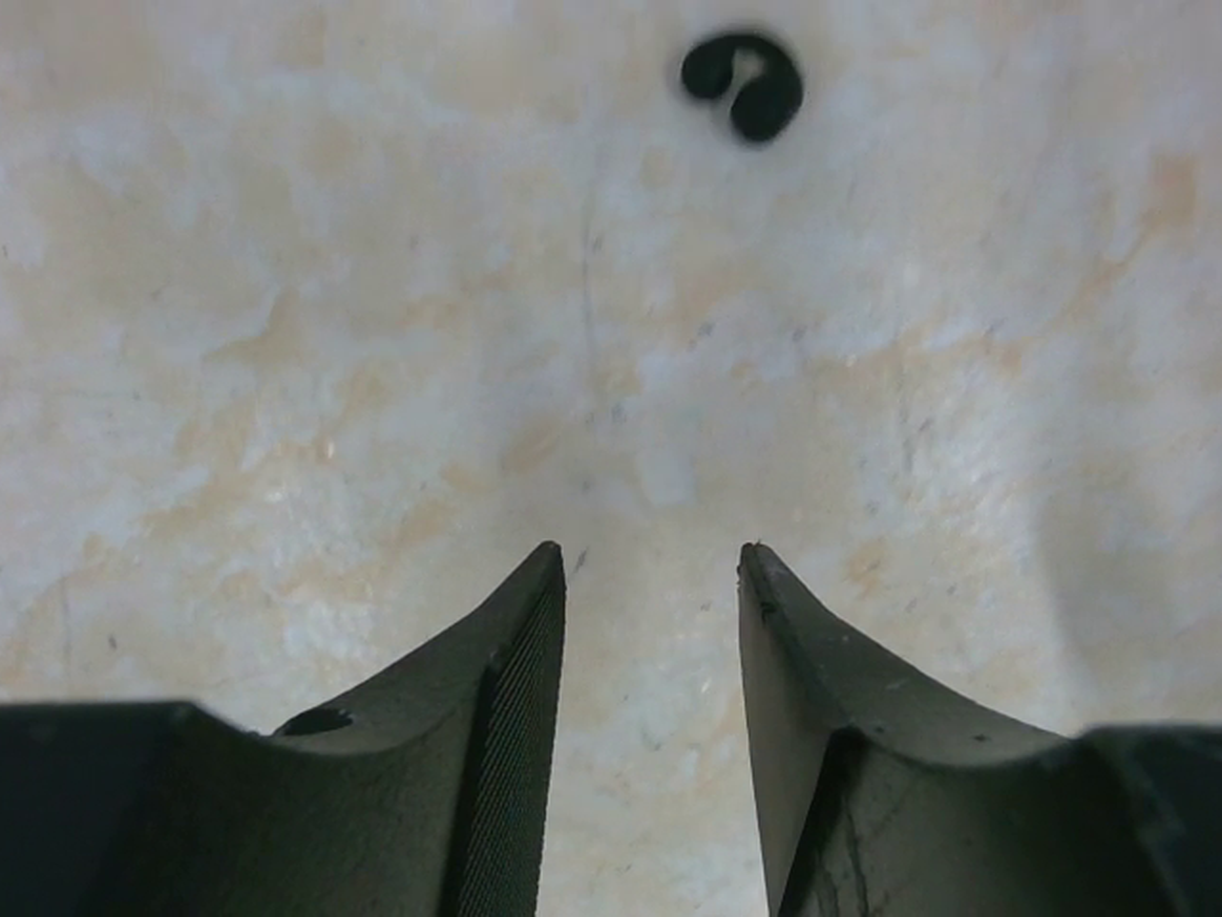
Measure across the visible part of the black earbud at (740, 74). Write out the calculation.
True size ≈ 2.6 cm
Endpoints: (702, 43), (793, 118)
Size in the image = √((793 − 702)² + (118 − 43)²) = 118 px
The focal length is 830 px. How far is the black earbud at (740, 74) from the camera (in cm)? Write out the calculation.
Distance from the camera = focal length × true size ÷ size in the image = 830 × 2.6 ÷ 118 = 18.3 cm
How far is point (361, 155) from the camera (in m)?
0.19
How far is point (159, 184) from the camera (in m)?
0.19
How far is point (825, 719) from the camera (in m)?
0.07
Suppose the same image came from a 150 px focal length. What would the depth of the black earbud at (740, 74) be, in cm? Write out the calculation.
Distance from the camera = focal length × true size ÷ size in the image = 150 × 2.6 ÷ 118 = 3.3 cm
